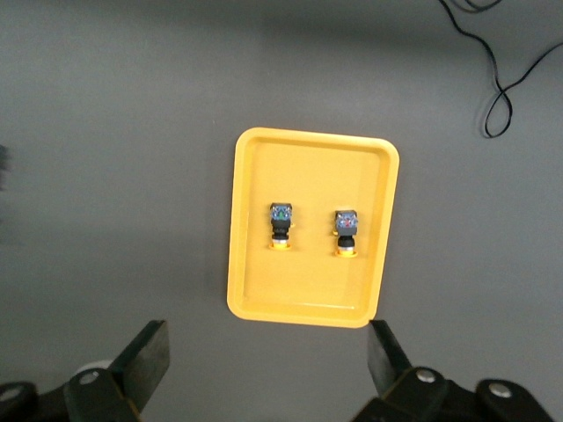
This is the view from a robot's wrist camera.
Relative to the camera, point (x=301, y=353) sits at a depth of 0.65 m.
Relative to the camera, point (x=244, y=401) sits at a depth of 0.67 m.
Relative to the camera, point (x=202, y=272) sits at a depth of 0.62 m.
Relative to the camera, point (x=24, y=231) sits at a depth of 0.61 m.
